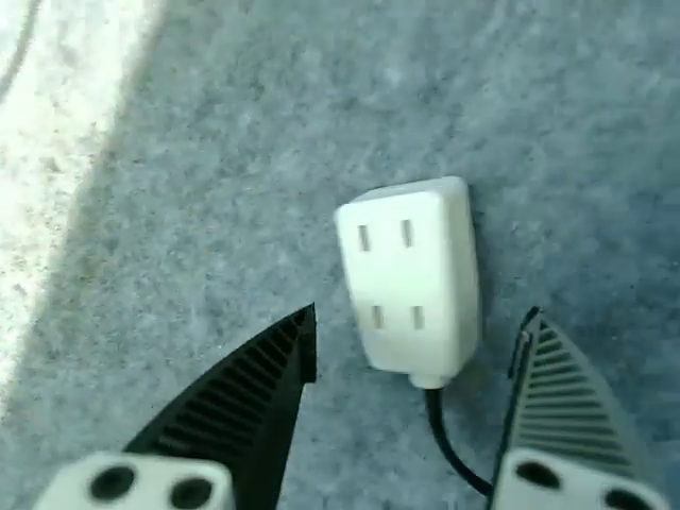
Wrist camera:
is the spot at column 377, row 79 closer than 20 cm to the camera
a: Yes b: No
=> a
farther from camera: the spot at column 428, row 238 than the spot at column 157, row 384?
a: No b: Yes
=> a
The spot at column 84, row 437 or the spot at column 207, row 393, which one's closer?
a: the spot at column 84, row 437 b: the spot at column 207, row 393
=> b
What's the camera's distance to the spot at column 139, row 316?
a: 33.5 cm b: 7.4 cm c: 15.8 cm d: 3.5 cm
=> c
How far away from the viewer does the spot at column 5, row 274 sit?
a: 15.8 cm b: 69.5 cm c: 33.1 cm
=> a
